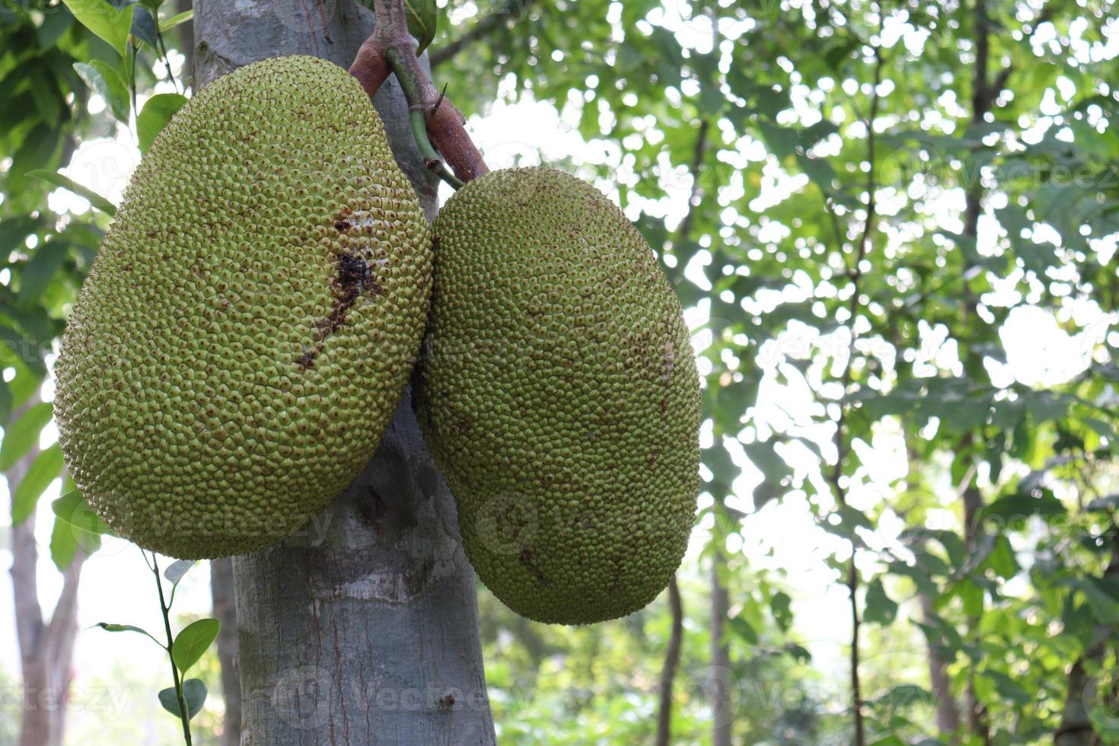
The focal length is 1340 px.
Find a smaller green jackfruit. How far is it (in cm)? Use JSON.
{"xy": [561, 396], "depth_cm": 99.7}
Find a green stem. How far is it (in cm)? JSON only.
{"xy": [419, 118], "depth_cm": 108.7}
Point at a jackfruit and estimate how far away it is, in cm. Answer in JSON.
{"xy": [247, 314], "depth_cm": 90.9}
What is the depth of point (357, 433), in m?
0.932
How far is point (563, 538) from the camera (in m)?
0.994
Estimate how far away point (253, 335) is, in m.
0.906
